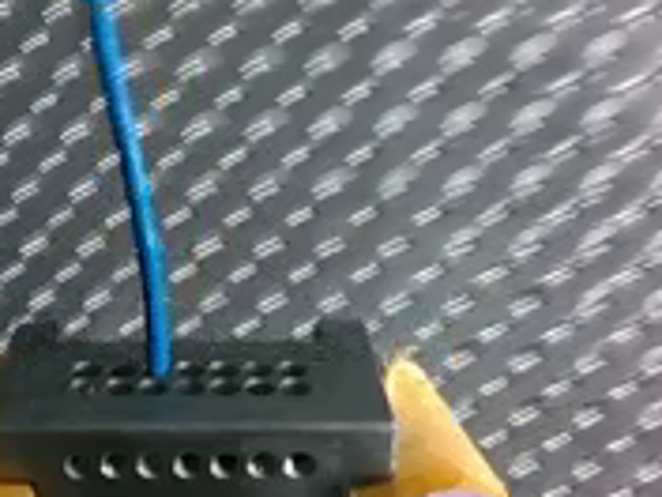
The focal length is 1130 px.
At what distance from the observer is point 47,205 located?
36.9 centimetres

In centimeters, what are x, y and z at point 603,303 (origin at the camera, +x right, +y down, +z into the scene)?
(8.5, 1.7, 37.5)

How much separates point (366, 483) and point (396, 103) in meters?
0.24

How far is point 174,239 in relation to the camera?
1.221 ft

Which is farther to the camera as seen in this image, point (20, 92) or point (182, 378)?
point (20, 92)

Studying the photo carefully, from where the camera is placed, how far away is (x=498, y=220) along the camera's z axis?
365 mm

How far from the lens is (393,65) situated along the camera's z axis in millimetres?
349

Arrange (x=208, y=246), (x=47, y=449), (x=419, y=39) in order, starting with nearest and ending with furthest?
(x=47, y=449) < (x=419, y=39) < (x=208, y=246)

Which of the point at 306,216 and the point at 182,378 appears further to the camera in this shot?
the point at 306,216

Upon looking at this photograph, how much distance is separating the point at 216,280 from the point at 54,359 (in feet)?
0.81

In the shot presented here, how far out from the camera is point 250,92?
0.35 meters

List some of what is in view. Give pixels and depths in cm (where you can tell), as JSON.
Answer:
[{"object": "blue cable", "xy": [118, 103]}, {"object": "dark grey connector", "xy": [193, 419], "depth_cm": 12.0}]

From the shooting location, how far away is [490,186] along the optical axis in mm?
361

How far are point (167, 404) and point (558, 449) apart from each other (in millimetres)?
291

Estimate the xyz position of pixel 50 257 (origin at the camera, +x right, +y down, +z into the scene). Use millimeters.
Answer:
(-95, 3, 377)

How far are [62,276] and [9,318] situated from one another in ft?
0.09

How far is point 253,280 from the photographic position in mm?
376

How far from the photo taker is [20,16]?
34.6cm
